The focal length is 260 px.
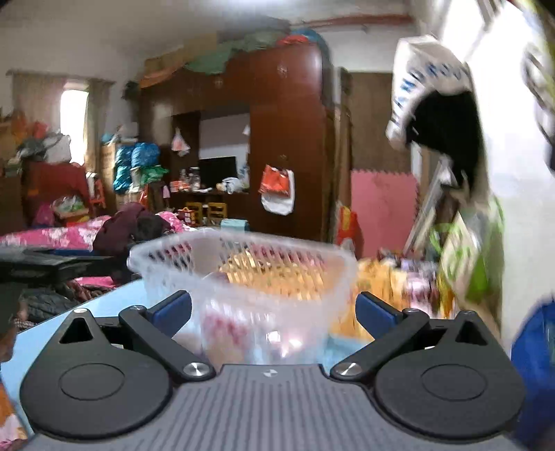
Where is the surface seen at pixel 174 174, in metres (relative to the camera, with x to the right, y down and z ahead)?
(-1.316, -0.756, 3.176)

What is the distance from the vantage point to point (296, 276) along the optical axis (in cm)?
41.0

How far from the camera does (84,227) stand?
1536 millimetres

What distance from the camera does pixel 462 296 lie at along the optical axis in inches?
28.46

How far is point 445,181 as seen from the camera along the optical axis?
114.5 centimetres

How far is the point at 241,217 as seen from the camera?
2822 millimetres

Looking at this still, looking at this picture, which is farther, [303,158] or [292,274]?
[303,158]

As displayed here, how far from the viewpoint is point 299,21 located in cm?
243.9

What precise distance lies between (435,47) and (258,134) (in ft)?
6.400

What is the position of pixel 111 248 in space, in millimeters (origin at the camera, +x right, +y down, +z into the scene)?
(-820, 85, 1120)

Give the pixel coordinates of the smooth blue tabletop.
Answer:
(45, 333)

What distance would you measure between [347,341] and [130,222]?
125.9 cm

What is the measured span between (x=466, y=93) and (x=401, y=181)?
163.8cm

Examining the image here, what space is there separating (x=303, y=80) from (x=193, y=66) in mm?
1473

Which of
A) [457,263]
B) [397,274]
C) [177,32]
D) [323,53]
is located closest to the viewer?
[457,263]

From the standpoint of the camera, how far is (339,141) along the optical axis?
2.579 metres

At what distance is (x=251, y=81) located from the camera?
2.438m

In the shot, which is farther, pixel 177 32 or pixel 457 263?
pixel 177 32
